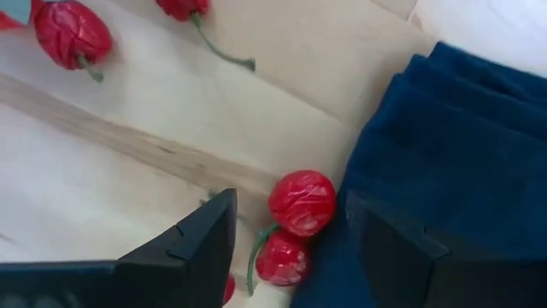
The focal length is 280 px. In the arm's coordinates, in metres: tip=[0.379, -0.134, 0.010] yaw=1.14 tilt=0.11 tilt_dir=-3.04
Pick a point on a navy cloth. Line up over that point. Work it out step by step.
Navy cloth: at (444, 154)
Spot straight below the gripper: (299, 198)
Error right in the picture ≈ 0.058 m
Error up in the picture ≈ 0.017 m
Picture right, in the arm's axes = (cos(yaw), sin(yaw)) = (cos(1.14), sin(1.14)) = (0.418, 0.909)
Picture up, in the arm's axes = (-sin(yaw), cos(yaw)) = (-0.909, 0.418)
Move = error right × picture right + error up × picture up = 0.058 × (0.418, 0.909) + 0.017 × (-0.909, 0.418) = (0.009, 0.060) m
Goal = tip + move = (0.379, -0.134) + (0.009, 0.060) = (0.388, -0.074) m
Length of the move = √(0.009² + 0.060²) = 0.061 m
Already lined up (within 0.02 m)? 0.061 ≥ 0.02, so no
